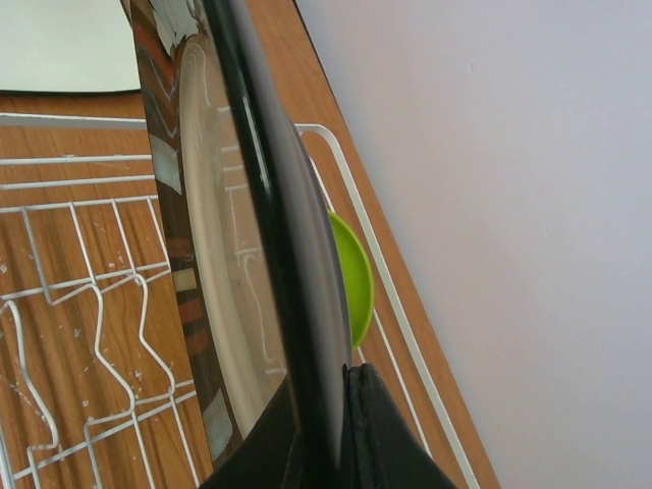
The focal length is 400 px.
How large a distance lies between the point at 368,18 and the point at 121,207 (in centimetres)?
43.8

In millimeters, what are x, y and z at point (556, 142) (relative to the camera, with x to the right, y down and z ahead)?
(250, -109, 427)

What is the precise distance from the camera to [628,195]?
39.1cm

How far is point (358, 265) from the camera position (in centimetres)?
32.2

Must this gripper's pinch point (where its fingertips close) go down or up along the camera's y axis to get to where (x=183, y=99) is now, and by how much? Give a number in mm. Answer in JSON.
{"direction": "up", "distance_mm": 92}

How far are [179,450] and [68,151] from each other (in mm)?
269

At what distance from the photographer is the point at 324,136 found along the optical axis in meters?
0.386

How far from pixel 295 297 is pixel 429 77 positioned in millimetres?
529

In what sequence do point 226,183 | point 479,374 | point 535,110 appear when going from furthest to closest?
point 479,374, point 535,110, point 226,183

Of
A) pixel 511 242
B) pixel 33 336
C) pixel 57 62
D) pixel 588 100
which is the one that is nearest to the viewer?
pixel 33 336

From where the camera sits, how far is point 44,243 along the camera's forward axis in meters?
0.307

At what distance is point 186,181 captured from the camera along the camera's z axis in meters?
0.190

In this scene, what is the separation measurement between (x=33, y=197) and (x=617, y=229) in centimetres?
53.8

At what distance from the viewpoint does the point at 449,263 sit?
0.543 metres

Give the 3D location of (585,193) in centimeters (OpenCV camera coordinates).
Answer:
(27.4, -5.2, 41.6)

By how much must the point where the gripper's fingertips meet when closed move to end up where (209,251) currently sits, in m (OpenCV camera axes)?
(-0.057, -0.029, 0.096)

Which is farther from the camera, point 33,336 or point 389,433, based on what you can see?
point 33,336

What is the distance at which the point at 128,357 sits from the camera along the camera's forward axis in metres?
0.316

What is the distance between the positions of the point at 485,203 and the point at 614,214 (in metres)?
0.135

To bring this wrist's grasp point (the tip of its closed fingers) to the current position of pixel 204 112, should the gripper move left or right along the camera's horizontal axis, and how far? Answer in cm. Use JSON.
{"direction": "left", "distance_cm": 5.0}

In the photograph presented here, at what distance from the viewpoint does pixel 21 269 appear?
292 mm

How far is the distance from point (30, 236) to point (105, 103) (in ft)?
0.526

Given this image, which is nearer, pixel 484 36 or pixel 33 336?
pixel 33 336

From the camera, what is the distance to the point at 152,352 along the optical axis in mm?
327

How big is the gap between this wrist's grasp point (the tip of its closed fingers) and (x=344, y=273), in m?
0.231

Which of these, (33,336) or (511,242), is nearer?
(33,336)

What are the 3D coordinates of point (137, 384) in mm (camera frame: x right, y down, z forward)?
(-149, 112, 313)
